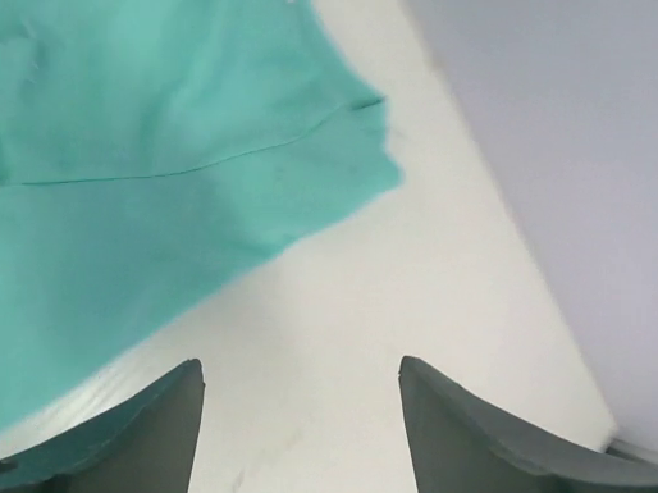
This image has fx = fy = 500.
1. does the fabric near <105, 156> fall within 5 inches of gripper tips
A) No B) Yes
A
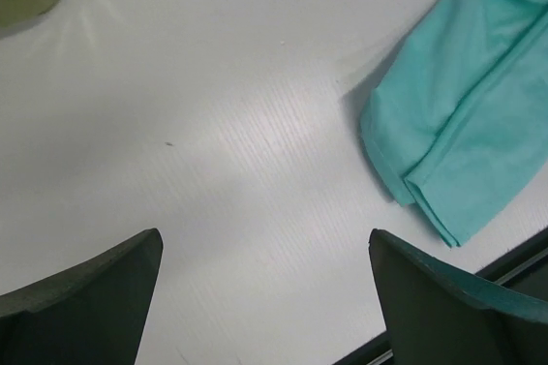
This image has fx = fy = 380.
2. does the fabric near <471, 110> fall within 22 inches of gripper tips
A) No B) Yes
B
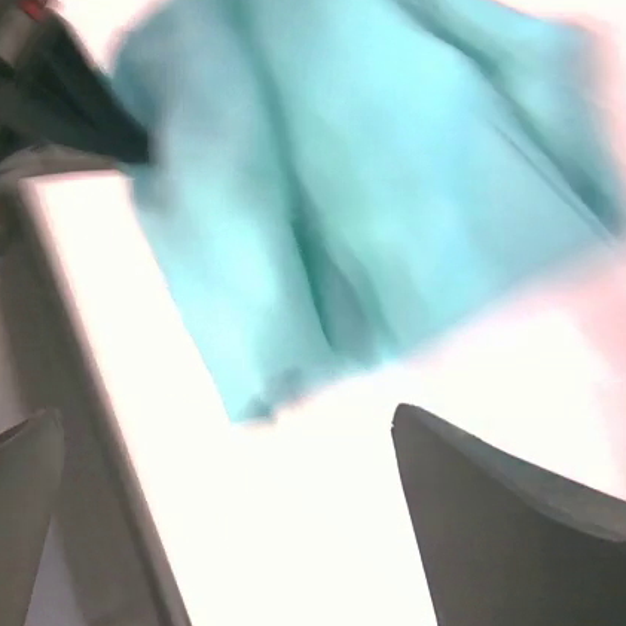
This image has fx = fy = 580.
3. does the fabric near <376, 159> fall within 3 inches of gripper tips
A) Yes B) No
B
